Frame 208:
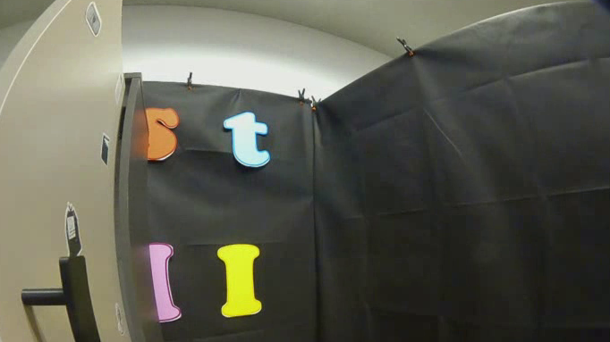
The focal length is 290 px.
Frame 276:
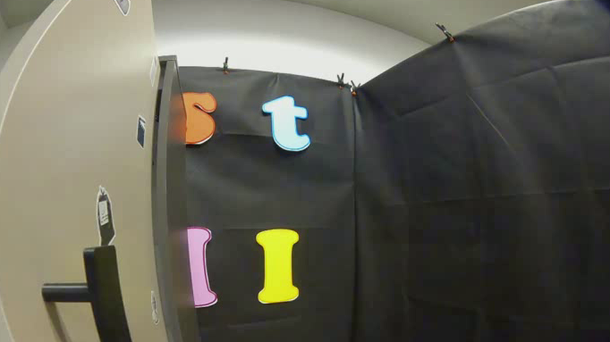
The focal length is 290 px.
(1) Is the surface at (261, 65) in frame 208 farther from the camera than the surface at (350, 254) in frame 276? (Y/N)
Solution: Y
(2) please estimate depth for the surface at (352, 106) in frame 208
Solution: ~960 mm
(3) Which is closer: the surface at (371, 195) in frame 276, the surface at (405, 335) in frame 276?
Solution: the surface at (405, 335) in frame 276
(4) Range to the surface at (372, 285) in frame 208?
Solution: ~757 mm
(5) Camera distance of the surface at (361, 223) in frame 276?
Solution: ~990 mm
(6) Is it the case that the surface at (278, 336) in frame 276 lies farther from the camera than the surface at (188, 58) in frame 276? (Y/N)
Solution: N
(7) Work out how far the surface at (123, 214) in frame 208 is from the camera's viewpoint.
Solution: ~327 mm
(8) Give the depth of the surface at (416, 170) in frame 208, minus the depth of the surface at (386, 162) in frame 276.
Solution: -211 mm
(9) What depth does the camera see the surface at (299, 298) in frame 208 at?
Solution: ~932 mm
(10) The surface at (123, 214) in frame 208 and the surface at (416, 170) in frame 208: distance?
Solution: ~649 mm
